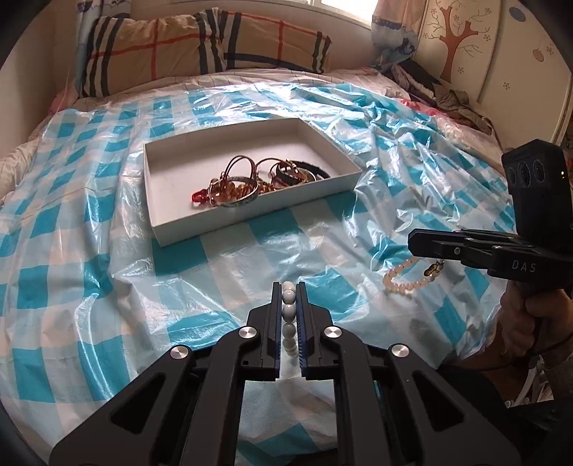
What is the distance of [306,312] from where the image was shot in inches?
3.70

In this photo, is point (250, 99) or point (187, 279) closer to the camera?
point (187, 279)

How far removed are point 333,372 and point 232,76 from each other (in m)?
0.92

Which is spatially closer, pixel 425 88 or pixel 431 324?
pixel 431 324

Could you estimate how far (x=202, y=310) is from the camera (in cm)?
16.7

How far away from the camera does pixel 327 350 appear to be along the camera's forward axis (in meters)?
0.07

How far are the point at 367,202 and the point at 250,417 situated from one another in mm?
300

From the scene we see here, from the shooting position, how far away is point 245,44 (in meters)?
0.69

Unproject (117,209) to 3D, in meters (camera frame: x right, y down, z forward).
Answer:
(-0.209, -0.031, 0.217)

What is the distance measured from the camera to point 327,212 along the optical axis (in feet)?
0.94

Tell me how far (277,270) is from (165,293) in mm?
109

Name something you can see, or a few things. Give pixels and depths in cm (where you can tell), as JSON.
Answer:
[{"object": "peach bracelet", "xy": [401, 285]}, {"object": "plaid pillow", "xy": [201, 47]}, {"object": "white bead bracelet", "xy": [288, 312]}, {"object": "white box", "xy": [251, 219], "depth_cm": 25.5}, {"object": "blue-and-white checked plastic sheet", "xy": [90, 251]}]

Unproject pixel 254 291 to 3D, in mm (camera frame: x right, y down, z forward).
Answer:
(-28, 52, 195)

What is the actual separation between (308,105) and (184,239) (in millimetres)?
546

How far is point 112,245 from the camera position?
0.18m

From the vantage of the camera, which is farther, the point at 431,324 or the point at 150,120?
the point at 150,120

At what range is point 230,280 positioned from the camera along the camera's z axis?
0.653 ft

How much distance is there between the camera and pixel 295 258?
0.23 m
